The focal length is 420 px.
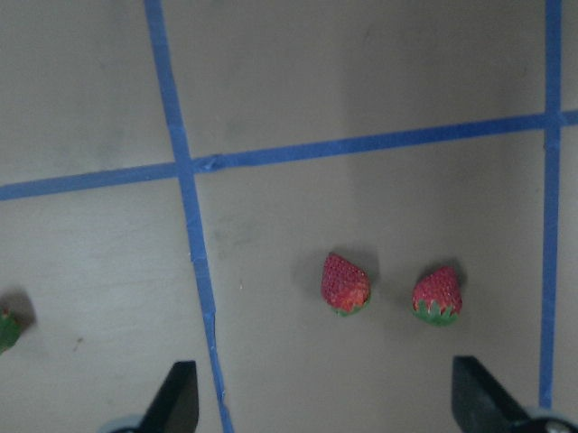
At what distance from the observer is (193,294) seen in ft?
0.947

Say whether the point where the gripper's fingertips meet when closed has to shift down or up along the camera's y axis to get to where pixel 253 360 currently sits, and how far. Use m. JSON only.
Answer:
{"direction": "down", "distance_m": 0.045}

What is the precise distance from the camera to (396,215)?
0.280 metres

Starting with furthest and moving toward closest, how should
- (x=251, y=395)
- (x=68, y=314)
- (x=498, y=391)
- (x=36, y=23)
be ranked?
(x=251, y=395) → (x=68, y=314) → (x=36, y=23) → (x=498, y=391)

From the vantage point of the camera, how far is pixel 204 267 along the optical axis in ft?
0.932

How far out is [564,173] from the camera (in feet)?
0.905

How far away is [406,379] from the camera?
31.1cm

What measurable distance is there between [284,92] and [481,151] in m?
0.133

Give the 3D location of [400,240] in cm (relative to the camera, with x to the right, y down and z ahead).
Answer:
(7.5, 1.5, 28.4)

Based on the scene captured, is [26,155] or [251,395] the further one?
[251,395]

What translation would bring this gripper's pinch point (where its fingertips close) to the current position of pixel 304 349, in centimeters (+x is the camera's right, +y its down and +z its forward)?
(-0.2, 3.7, 14.2)

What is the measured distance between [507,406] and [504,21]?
0.231 meters

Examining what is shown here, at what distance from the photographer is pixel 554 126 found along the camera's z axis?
26.8 cm

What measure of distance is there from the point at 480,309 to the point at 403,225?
0.283 feet

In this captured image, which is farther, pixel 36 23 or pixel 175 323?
pixel 175 323

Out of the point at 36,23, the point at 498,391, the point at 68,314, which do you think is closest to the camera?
the point at 498,391

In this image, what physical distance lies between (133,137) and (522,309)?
29.1 centimetres

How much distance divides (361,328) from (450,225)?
0.311ft

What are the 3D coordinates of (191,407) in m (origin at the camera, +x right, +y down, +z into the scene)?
(-0.032, 0.062, 0.137)

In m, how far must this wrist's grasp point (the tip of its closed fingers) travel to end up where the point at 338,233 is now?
0.132

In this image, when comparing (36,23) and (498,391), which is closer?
(498,391)

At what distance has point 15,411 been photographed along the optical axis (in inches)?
12.06

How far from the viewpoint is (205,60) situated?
0.252 metres

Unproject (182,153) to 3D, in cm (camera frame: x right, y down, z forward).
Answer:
(-6.8, -4.1, 26.5)

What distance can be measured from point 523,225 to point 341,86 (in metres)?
0.155

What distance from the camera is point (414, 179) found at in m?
0.274

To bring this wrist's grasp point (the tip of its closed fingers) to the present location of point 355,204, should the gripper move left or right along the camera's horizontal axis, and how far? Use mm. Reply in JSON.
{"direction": "right", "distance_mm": 31}
